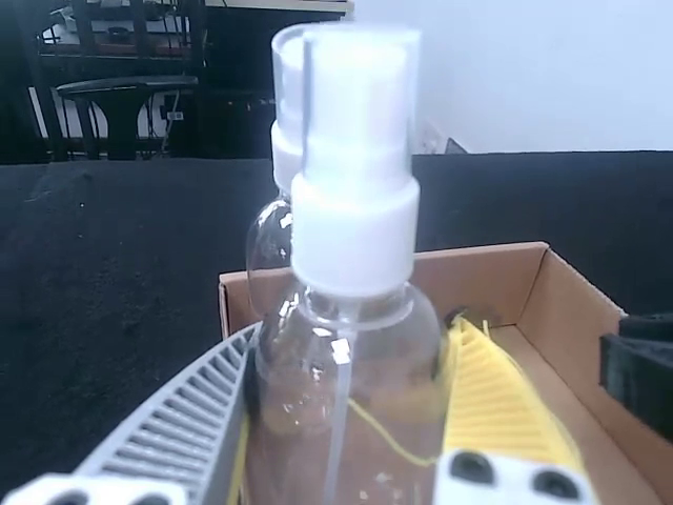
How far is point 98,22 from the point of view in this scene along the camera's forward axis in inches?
44.93

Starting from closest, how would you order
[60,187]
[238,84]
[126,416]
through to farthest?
[126,416]
[60,187]
[238,84]

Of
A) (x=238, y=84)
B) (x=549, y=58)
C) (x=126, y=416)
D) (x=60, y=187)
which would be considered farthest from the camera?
(x=238, y=84)

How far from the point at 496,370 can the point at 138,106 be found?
38.68 inches

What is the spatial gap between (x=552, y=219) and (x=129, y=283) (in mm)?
303

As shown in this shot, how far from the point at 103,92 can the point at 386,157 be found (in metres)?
0.974

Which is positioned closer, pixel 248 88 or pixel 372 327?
pixel 372 327

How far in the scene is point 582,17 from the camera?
869mm

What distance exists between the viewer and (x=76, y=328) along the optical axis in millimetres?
241

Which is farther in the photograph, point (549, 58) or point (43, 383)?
point (549, 58)

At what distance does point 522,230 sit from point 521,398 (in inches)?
10.89

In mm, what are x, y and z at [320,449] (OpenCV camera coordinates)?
(-1, 43, 102)

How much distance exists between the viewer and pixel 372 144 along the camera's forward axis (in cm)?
7.7

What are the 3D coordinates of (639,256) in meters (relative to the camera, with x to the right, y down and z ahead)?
(0.220, 0.007, 0.336)

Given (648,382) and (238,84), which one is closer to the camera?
(648,382)

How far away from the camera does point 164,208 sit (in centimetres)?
34.0

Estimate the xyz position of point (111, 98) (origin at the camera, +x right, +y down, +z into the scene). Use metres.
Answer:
(-0.406, -0.284, 0.923)

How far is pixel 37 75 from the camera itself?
106.5 cm

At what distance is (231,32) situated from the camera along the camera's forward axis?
5.066 feet

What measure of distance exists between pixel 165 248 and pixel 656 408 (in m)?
0.262

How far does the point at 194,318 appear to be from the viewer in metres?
0.253

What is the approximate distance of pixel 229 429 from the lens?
0.096 metres

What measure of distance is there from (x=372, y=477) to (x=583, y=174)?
42.3 centimetres
